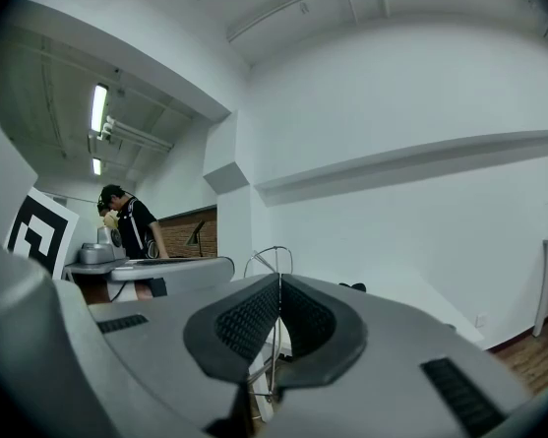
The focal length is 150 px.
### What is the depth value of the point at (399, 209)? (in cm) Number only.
68.5

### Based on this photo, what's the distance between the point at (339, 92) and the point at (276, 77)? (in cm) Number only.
73.5

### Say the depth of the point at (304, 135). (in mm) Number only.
880

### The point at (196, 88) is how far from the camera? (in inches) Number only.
32.6

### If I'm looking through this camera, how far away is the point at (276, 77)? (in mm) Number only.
1070

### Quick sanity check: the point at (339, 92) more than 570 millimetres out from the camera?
yes

